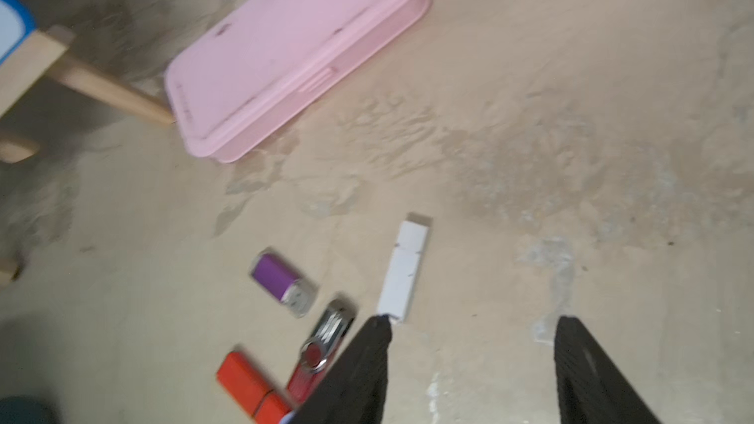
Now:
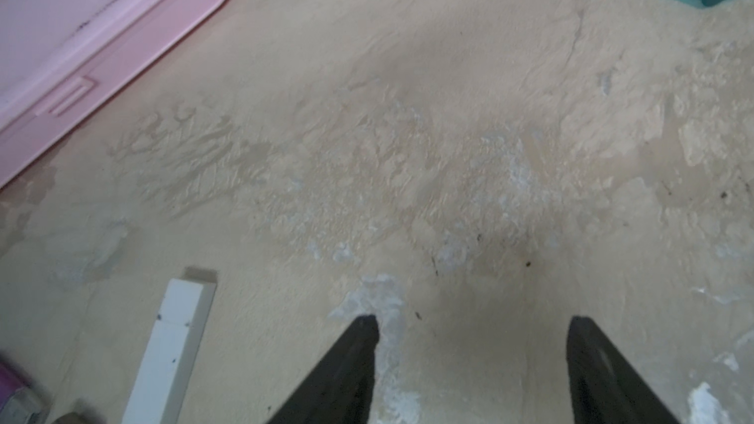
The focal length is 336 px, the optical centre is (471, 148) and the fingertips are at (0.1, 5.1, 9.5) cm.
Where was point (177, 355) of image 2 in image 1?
[412, 272]
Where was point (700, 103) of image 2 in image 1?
out of view
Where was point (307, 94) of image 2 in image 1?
[493, 96]
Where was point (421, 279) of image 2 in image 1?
[587, 243]
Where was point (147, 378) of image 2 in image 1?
[393, 284]
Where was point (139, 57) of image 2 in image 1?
[362, 54]
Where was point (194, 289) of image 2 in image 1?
[420, 229]
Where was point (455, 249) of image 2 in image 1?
[613, 225]
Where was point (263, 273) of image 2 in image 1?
[466, 225]
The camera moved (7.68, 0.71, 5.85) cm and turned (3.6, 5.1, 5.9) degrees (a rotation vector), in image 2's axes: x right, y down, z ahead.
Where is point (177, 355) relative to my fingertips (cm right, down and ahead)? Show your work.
Same point in image 1: (412, 272)
Lens distortion: small
Without the rotation = (412, 272) rotated by (-3.6, -5.1, -5.9) degrees = (394, 306)
Disparity in x = 394 - 177 = 217 px
Pixels from centre = 394 - 471 = -77 px
Depth = (focal length × move right - pixels from centre × move ahead) / disparity = (336 × 7.68 - (-77) × 5.85) / 217 = (2580.48 - (-450.45)) / 217 = 3030.93 / 217 = 14.0 cm
Right of the camera ≈ -12.3 cm
Down from the camera ≈ 8.1 cm
From the fingertips = (right, down, depth) - fingertips = (-12.3, 8.1, 14.0) - (0.1, 5.1, 9.5) = (-12.4, 3.0, 4.5) cm
Between the fingers? no
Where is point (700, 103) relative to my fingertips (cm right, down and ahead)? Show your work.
Same point in image 1: out of view, so can't triangulate
Depth ≈ 14.2 cm
Right of the camera = (x - centre x) × depth / focal length = (700 - 471) × 14.2 / 336 = 9.7 cm
Down from the camera = (y - centre y) × depth / focal length = (103 - 148) × 14.2 / 336 = -1.9 cm
From the fingertips = (right, down, depth) - fingertips = (9.7, -1.9, 14.2) - (0.1, 5.1, 9.5) = (9.6, -7.0, 4.7) cm
Between the fingers? no
